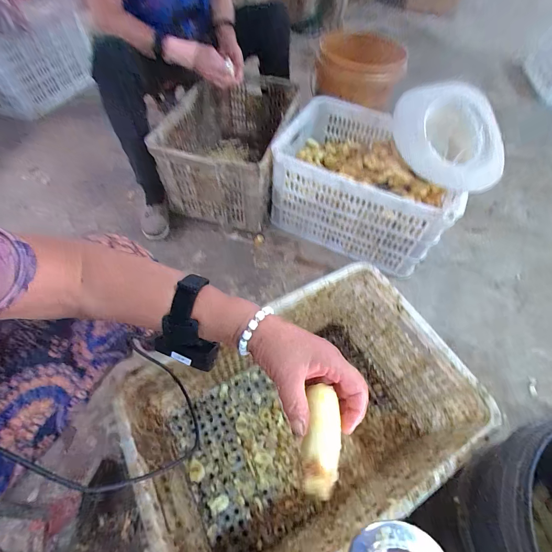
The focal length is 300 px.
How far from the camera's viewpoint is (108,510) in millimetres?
597

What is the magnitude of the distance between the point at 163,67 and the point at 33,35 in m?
0.777

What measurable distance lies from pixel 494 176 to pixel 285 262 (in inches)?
23.96

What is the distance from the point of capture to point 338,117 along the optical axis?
1008 millimetres

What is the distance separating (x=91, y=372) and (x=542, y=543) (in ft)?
2.684

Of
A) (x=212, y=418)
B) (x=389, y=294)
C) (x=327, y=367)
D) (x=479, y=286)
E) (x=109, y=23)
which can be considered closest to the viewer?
(x=327, y=367)

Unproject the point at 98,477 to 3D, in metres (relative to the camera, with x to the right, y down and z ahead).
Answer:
(-0.368, 0.418, 0.617)

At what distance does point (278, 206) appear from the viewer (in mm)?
970

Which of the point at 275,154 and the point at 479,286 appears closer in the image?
the point at 275,154

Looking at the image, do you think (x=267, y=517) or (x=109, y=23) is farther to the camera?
(x=109, y=23)

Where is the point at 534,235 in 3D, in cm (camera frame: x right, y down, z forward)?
(92.7, -14.3, 106.8)

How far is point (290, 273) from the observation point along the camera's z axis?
95.6 cm

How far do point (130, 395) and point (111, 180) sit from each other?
825 millimetres

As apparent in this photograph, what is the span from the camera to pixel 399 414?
28.11 inches

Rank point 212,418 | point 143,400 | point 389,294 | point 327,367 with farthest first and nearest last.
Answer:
point 212,418, point 389,294, point 143,400, point 327,367

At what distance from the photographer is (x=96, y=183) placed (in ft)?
3.440

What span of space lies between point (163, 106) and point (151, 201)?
15.33 inches

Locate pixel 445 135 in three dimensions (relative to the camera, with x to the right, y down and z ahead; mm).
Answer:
(494, -408, 869)

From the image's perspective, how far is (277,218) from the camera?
1013 millimetres

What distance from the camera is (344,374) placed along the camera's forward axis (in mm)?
277

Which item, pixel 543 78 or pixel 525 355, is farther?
pixel 543 78

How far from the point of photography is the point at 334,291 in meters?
0.651

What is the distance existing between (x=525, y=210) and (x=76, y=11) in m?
2.026
